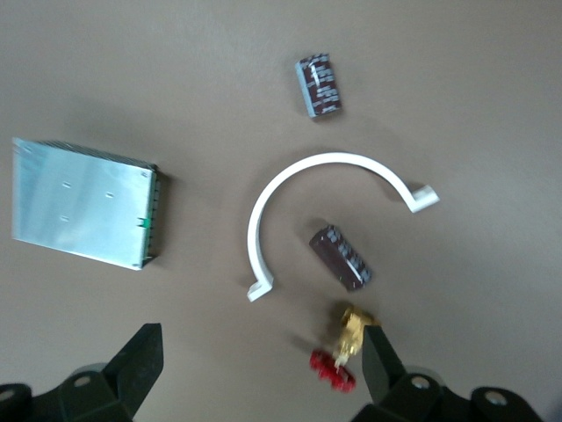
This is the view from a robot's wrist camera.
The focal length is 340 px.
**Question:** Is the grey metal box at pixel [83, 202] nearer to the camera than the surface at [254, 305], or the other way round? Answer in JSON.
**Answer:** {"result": "grey metal box at pixel [83, 202]"}

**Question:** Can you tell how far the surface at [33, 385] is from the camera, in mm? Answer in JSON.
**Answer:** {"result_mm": 407}

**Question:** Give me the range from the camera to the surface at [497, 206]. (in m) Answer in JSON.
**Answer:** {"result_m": 0.311}

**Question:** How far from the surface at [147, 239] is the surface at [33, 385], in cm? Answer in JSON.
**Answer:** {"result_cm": 26.2}

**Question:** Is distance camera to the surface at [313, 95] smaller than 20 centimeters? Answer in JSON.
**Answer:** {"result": false}

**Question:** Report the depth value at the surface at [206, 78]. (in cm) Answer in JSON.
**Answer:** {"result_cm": 31.1}

